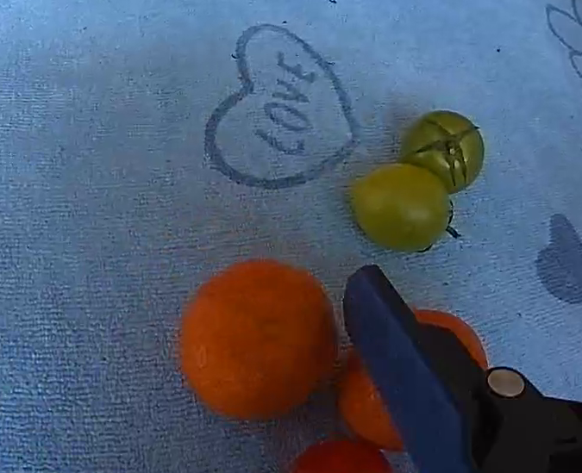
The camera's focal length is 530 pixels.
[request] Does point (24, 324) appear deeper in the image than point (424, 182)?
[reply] No
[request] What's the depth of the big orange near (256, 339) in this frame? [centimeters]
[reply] Approximately 11.7cm
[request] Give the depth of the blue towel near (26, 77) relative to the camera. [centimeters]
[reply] Approximately 17.1cm
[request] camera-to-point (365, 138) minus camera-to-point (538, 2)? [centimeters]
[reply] Approximately -8.3cm
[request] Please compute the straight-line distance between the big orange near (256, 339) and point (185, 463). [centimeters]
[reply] Approximately 4.1cm
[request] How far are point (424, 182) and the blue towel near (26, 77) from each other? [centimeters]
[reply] Approximately 14.5cm
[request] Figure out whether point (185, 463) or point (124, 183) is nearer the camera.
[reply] Point (185, 463)
